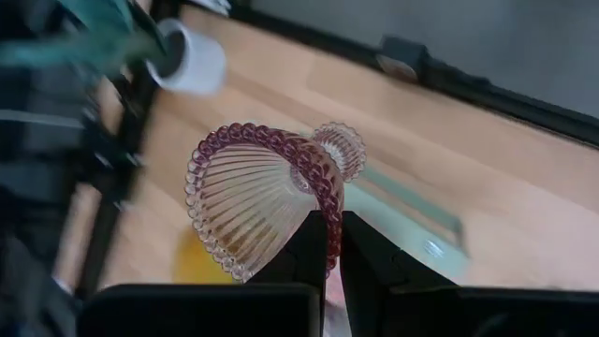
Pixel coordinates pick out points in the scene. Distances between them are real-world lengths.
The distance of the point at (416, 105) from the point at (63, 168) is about 57.3 centimeters.
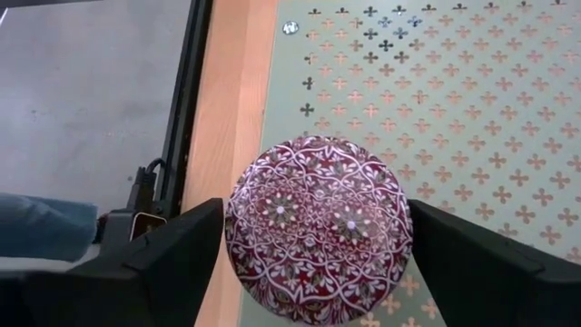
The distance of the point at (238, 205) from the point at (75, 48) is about 186.9 centimeters.
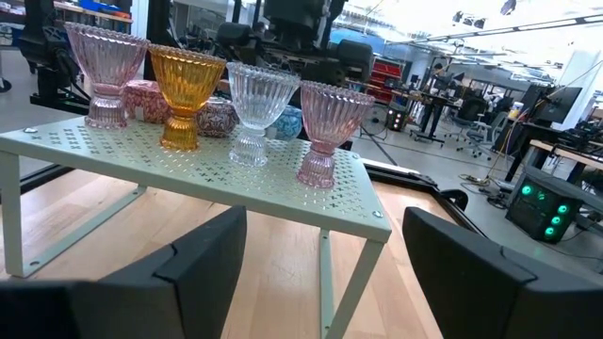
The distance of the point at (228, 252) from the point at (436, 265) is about 5.9 centimeters.
